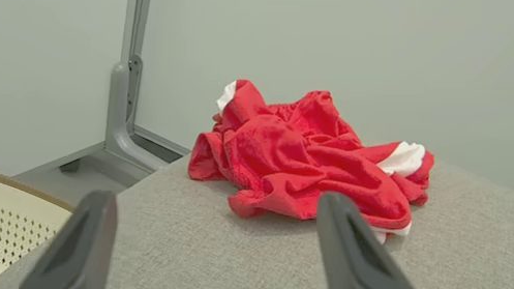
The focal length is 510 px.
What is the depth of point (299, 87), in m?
0.935
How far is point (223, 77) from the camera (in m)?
1.004
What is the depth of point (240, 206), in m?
0.365
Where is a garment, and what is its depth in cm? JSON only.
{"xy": [308, 163], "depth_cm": 39.6}
